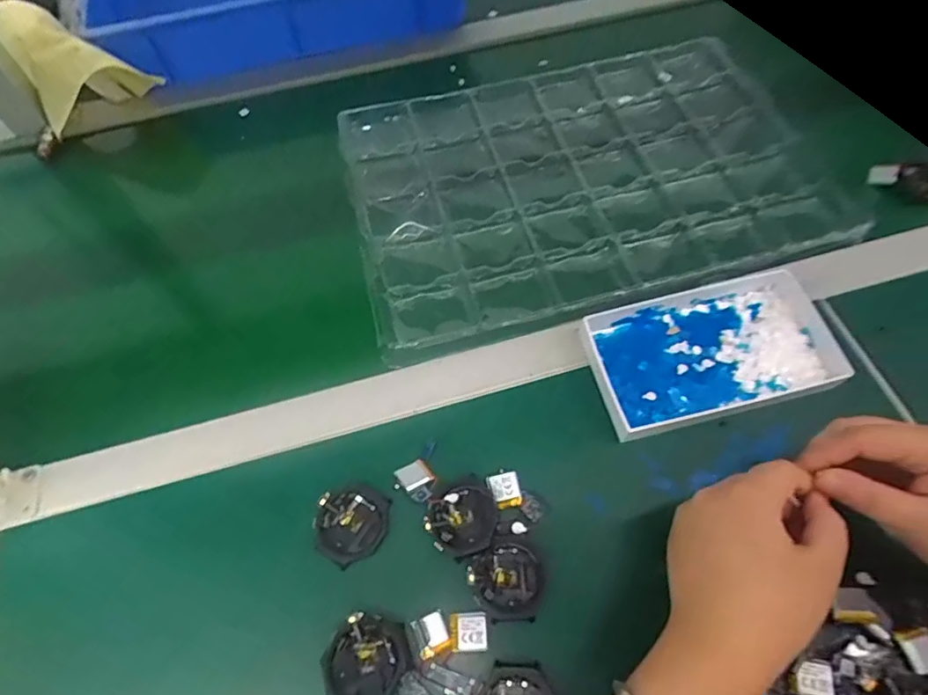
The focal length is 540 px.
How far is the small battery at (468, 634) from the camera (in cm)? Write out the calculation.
Endpoints: (468, 612), (468, 652)
True size ~ 2.5 cm
Size in pixels = 652 - 612 = 40 px
Depth = focal length * true size / size in pixels = 540 * 2.5 / 40 = 33.8 cm
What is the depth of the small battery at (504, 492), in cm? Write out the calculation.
Endpoints: (502, 471), (511, 507)
True size ~ 2.7 cm
Size in pixels = sqrt((511 - 502)**2 + (507 - 471)**2) = 37 px
Depth = focal length * true size / size in pixels = 540 * 2.7 / 37 = 39.4 cm
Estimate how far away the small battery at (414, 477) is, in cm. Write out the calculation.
Endpoints: (398, 484), (429, 468)
True size ~ 2.5 cm
Size in pixels = sqrt((429 - 398)**2 + (484 - 468)**2) = 35 px
Depth = focal length * true size / size in pixels = 540 * 2.5 / 35 = 38.6 cm
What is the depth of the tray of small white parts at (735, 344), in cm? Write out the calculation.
Endpoints: (595, 382), (825, 321)
True size ~ 18.6 cm
Size in pixels = sqrt((825 - 595)**2 + (382 - 321)**2) = 238 px
Depth = focal length * true size / size in pixels = 540 * 18.6 / 238 = 42.2 cm
